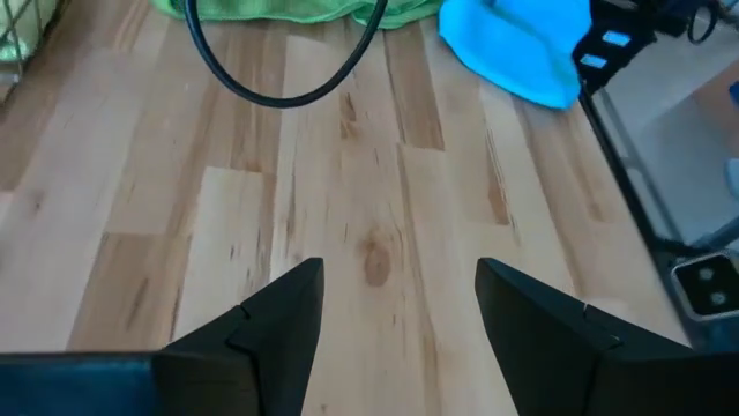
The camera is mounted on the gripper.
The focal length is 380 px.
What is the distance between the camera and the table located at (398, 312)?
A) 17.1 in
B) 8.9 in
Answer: B)
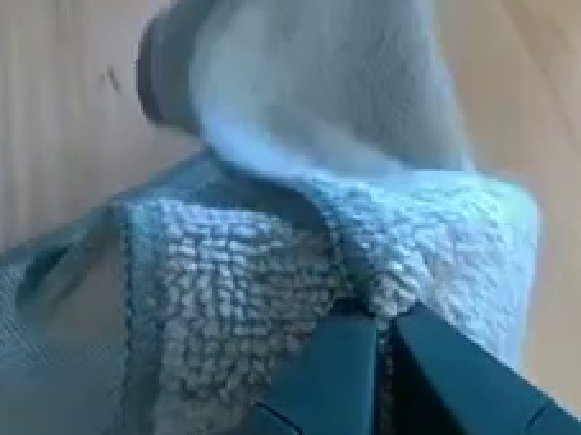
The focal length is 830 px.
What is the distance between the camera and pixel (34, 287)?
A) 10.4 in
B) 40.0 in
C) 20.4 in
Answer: A)
